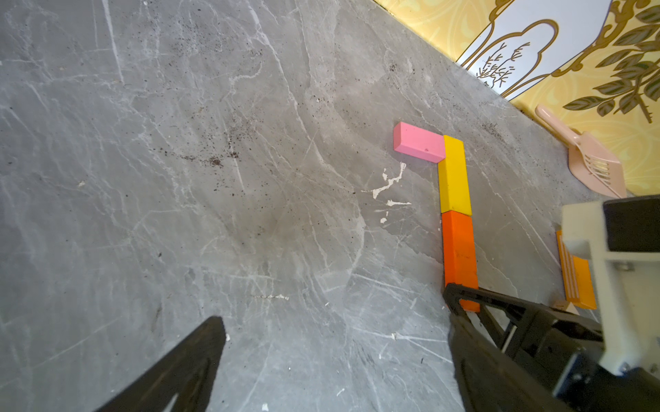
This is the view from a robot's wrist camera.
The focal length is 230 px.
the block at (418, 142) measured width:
3.2 cm
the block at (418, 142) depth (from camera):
25.7 cm
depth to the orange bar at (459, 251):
22.8 cm
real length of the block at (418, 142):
6.4 cm
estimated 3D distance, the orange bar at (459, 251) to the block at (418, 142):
11.5 cm
